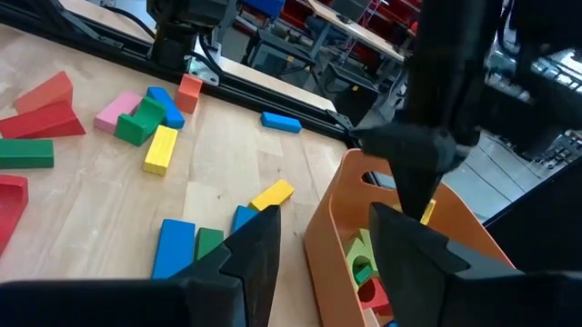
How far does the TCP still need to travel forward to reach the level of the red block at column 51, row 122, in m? roughly 0.187 m
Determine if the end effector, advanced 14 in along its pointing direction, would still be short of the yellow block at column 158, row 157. no
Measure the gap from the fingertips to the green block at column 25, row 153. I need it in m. roughly 0.280 m
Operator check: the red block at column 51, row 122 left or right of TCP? left
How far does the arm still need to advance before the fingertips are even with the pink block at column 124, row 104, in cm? roughly 26.0 cm
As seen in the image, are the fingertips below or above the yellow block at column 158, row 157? below
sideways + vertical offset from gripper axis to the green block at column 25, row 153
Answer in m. left: 0.241 m; down: 0.023 m
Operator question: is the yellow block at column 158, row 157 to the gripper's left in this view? yes
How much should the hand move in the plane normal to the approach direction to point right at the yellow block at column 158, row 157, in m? left: 0.157 m; down: 0.049 m
